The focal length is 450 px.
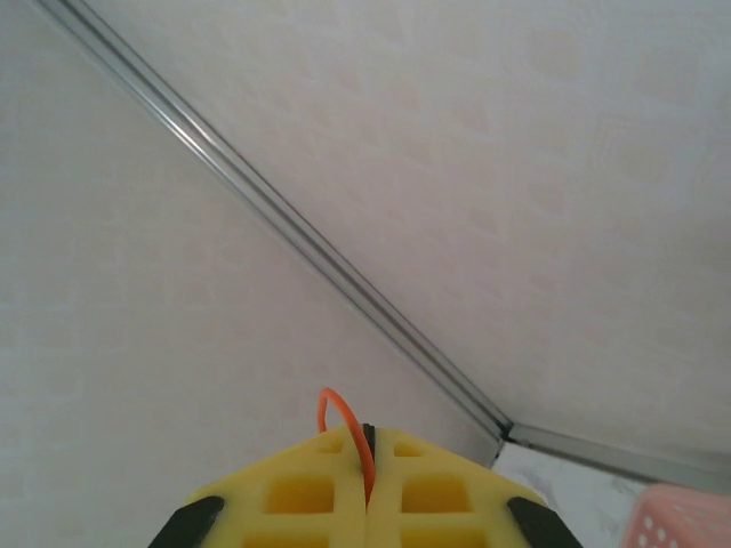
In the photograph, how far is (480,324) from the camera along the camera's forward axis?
49.1 cm

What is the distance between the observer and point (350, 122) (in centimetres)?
35.1

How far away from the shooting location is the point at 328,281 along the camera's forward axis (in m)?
0.622

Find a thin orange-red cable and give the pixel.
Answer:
[358,436]

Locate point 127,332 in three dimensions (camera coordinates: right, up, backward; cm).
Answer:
(-27.6, -6.4, -51.8)

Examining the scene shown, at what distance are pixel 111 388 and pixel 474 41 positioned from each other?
1.653ft

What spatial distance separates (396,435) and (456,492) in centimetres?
1.7

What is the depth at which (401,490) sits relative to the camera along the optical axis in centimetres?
6.9

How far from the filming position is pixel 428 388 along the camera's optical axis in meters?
0.677

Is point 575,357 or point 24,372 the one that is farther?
point 24,372

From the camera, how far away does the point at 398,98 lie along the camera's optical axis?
0.966 feet

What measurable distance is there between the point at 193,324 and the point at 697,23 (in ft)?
1.743

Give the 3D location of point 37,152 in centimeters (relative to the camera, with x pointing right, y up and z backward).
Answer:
(-37.3, 14.2, -50.6)

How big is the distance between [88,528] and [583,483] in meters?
0.544

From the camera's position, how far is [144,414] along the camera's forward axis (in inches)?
20.26

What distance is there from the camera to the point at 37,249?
1.617ft

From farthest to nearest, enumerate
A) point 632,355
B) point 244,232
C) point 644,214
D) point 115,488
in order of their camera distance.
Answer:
point 244,232, point 115,488, point 632,355, point 644,214

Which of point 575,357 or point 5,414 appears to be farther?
point 5,414
